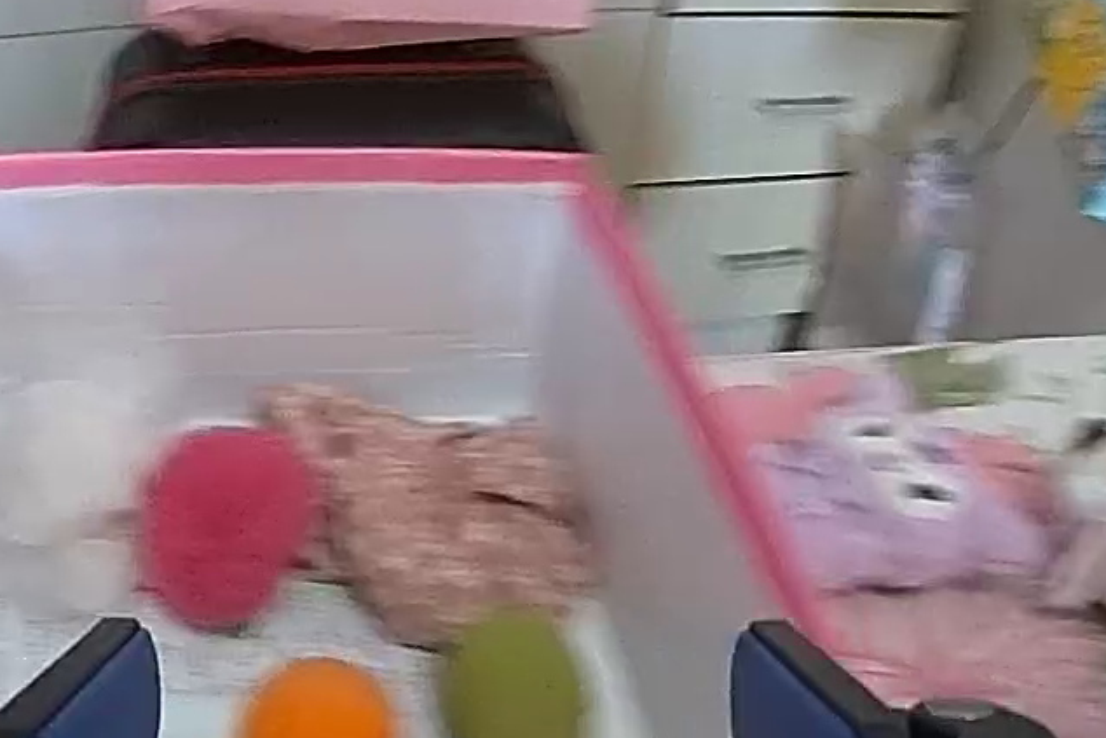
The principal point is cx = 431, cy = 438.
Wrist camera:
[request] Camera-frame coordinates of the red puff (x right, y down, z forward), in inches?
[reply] [-2.3, 2.0, 14.5]
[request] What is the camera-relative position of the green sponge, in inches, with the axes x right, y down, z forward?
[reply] [0.9, 3.9, 13.4]
